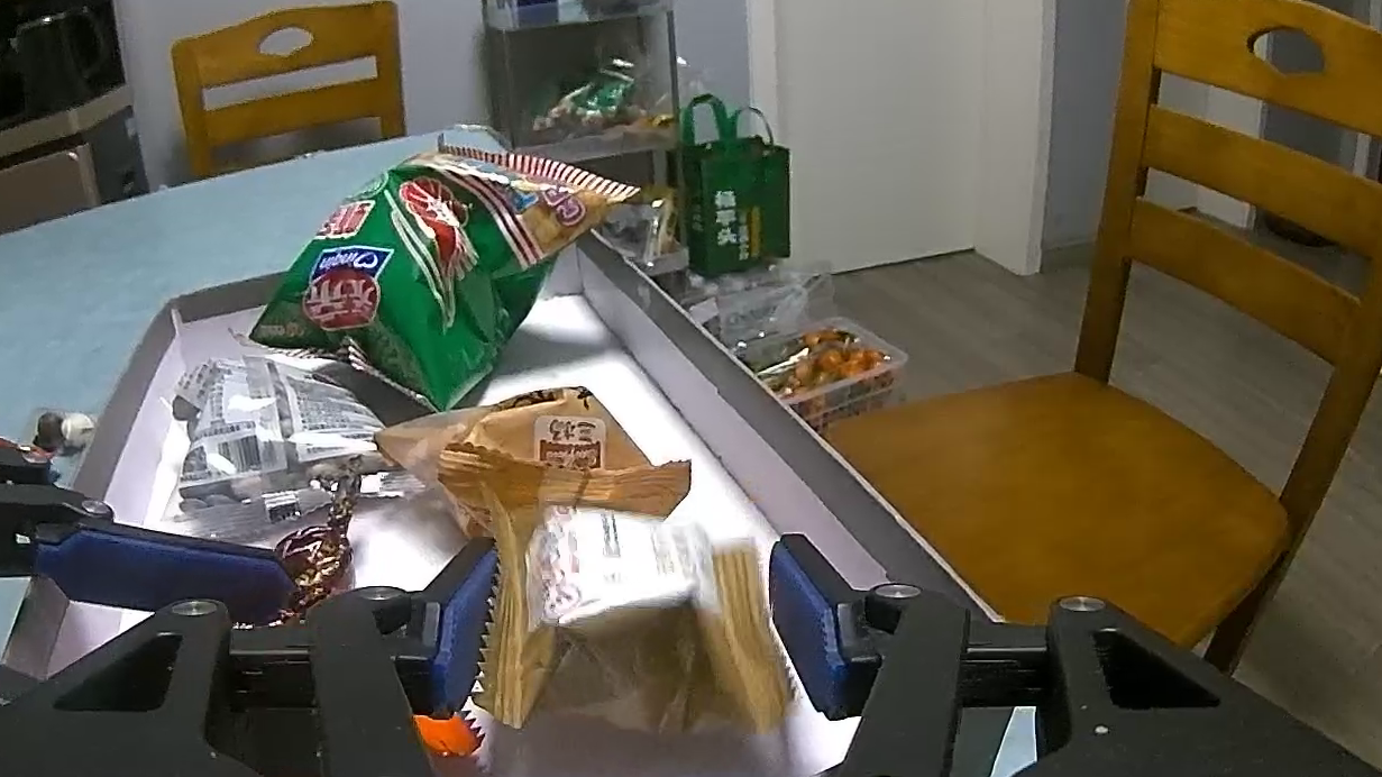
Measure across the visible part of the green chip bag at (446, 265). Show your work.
True size: about 7.8 cm
Endpoints: (358, 193), (518, 324)
Size in the image = sqrt((518 - 358)^2 + (324 - 193)^2) = 207 px
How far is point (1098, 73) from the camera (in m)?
2.06
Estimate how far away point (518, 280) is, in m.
0.30
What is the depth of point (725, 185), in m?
1.70
